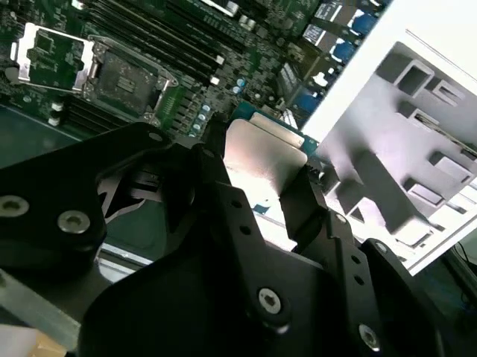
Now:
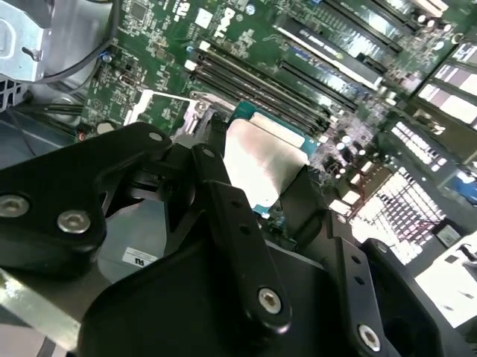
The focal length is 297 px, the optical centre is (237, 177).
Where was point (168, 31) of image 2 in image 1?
out of view
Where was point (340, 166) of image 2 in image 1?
hidden
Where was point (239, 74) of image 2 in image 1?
[131, 17]
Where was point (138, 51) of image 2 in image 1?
out of view
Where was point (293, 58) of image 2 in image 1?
[179, 0]
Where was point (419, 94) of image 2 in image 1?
[304, 36]
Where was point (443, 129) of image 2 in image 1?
[304, 56]
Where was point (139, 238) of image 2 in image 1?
hidden
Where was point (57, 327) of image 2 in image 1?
on the gripper
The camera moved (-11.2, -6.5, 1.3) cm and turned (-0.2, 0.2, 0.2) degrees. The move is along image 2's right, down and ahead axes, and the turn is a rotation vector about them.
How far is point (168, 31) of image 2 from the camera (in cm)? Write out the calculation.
Same point in image 1: out of view, so can't triangulate
Estimated depth ≈ 26.7 cm
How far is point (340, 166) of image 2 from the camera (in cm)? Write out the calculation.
Same point in image 1: hidden, so can't triangulate
Estimated depth ≈ 33.2 cm
